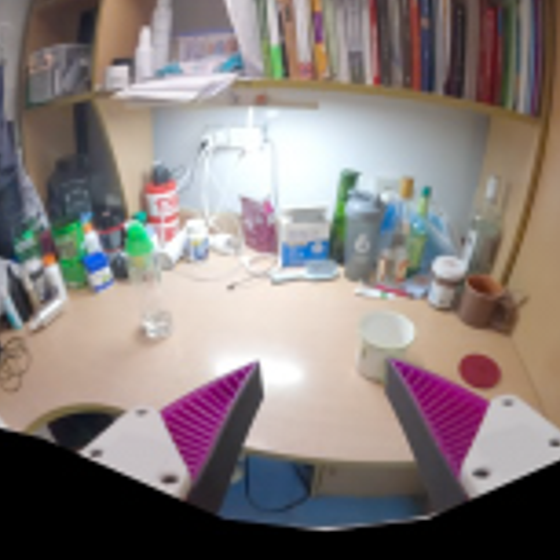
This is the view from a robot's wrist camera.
Quick one: depth of the spot at pixel column 269, row 38 (centimetres)? approximately 49 cm
What is the direct line distance between the spot at pixel column 133, row 184 and the spot at pixel column 60, row 203 (centimetres)? approximately 26 cm
Depth to the spot at pixel column 448, row 400, please. In centimetres, please. approximately 10 cm
The spot at pixel column 60, row 203 or the spot at pixel column 188, row 129: which one is nearer the camera? the spot at pixel column 60, row 203
How far is the spot at pixel column 517, row 382 from me, looking through this camera (centimetres)? approximately 47 cm
camera to the spot at pixel column 133, row 184 distance pls
In centimetres, please. approximately 82 cm
